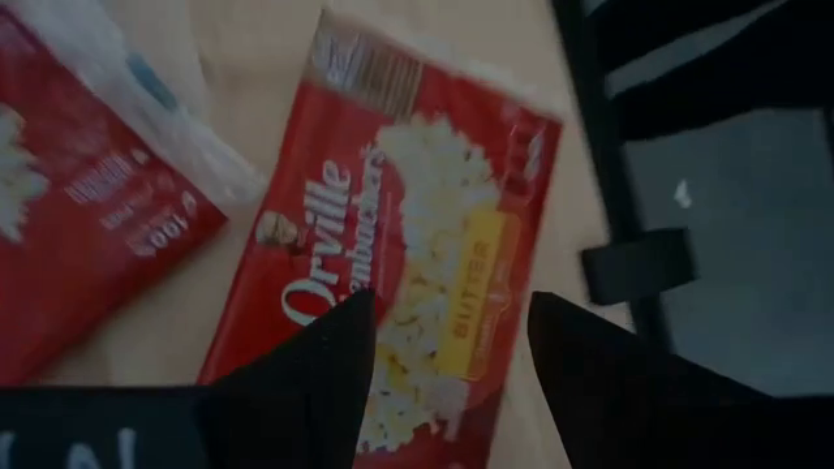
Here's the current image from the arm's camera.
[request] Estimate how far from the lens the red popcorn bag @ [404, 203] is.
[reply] 14.7 centimetres
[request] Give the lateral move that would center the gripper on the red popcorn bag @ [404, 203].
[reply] 1.5 centimetres left
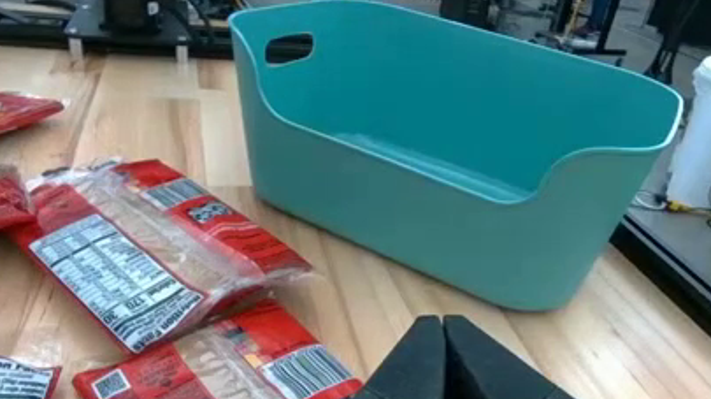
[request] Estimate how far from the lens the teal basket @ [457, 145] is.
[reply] 48.8 centimetres
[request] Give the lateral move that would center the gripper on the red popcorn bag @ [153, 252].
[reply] 13.4 centimetres left
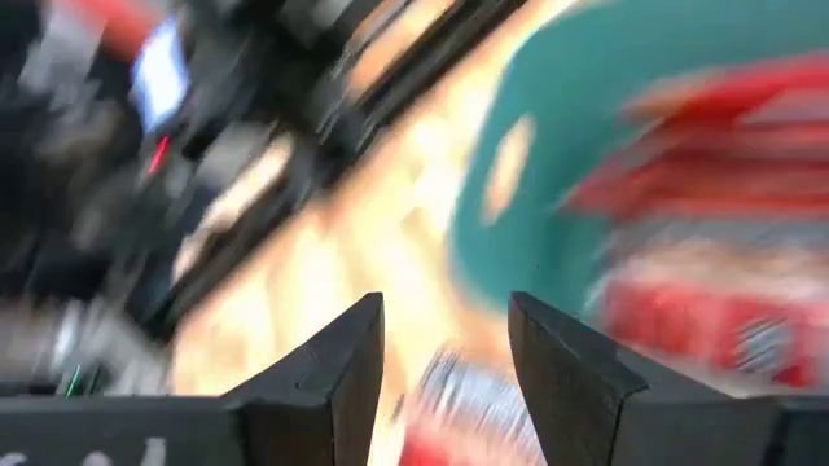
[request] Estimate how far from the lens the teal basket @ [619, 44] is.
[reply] 24.2 centimetres
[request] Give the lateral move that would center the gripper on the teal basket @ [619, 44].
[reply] 11.0 centimetres right
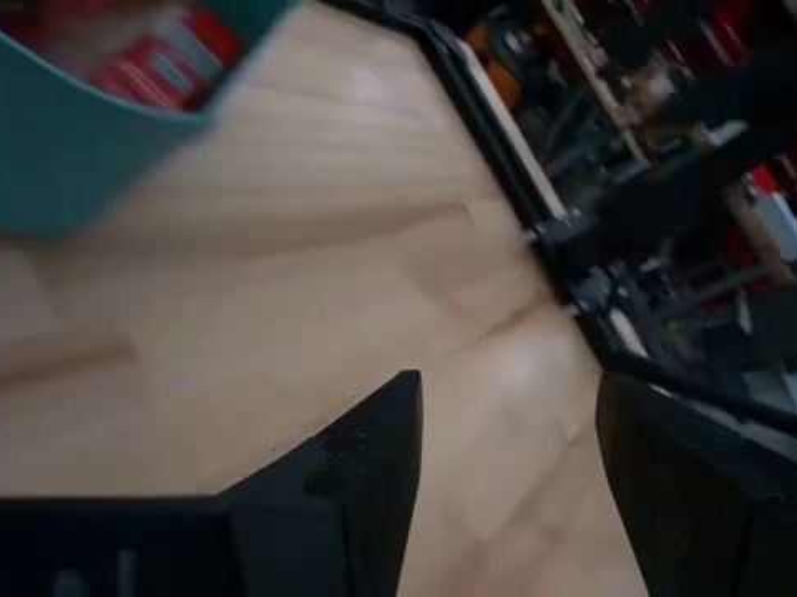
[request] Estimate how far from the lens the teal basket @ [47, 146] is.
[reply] 18.8 centimetres
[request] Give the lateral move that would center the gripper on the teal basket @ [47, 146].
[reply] 15.8 centimetres left
